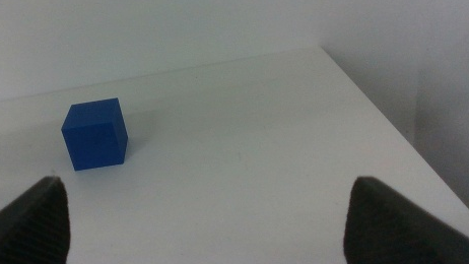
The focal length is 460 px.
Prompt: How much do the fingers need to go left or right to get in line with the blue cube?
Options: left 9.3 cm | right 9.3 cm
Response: left 9.3 cm

